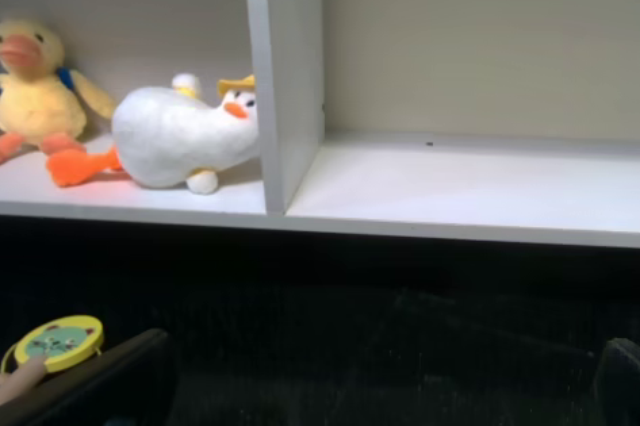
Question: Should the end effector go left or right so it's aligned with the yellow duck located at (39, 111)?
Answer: left

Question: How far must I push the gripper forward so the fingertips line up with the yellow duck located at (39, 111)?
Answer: 11.6 inches

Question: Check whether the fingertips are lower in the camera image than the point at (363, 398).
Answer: no

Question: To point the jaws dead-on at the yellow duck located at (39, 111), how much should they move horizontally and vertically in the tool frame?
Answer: 12.1 inches to the left / 1.4 inches down

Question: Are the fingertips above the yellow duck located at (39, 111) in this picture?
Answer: no

